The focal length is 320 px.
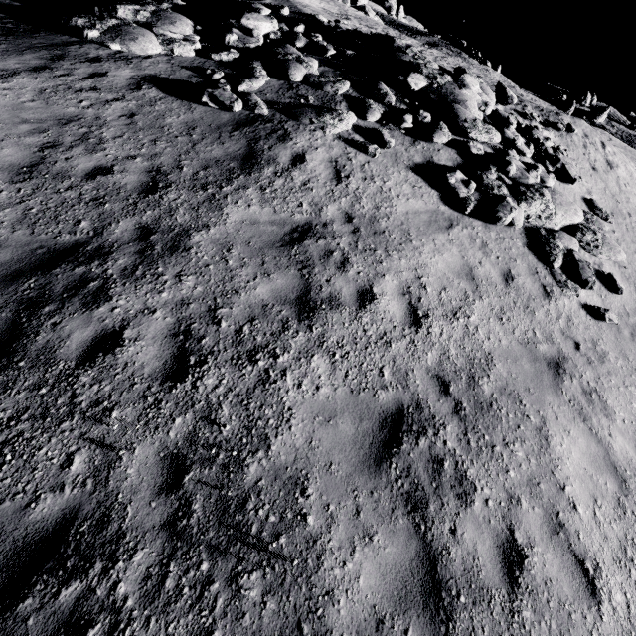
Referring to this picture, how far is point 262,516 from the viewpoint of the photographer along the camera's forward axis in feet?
11.5

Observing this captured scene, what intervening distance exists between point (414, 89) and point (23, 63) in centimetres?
1100

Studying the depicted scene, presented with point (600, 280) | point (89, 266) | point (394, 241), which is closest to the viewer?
point (89, 266)

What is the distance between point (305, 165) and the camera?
25.5 feet

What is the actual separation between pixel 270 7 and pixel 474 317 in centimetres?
1652

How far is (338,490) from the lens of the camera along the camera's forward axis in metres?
3.84

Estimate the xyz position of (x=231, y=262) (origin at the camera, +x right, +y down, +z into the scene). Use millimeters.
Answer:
(-1549, -982, 5664)

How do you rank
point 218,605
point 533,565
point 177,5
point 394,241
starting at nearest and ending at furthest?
point 218,605 → point 533,565 → point 394,241 → point 177,5

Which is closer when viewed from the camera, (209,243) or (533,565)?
(533,565)

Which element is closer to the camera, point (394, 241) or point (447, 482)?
point (447, 482)

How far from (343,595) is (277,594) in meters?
0.66

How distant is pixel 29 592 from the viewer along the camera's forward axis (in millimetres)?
2811

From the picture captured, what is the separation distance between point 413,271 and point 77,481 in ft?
20.6

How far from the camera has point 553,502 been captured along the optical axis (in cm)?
447

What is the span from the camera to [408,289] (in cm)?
638

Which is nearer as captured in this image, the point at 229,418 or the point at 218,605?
the point at 218,605

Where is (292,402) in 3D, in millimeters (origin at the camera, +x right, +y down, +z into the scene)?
(-352, 1180, 4418)

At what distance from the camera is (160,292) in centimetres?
498

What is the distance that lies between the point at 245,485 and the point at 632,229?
15.4 m

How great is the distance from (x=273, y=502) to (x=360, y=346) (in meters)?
2.62

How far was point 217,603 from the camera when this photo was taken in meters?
3.01

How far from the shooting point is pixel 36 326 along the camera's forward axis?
14.1 feet

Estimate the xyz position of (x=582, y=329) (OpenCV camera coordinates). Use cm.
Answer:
(629, 27, 755)
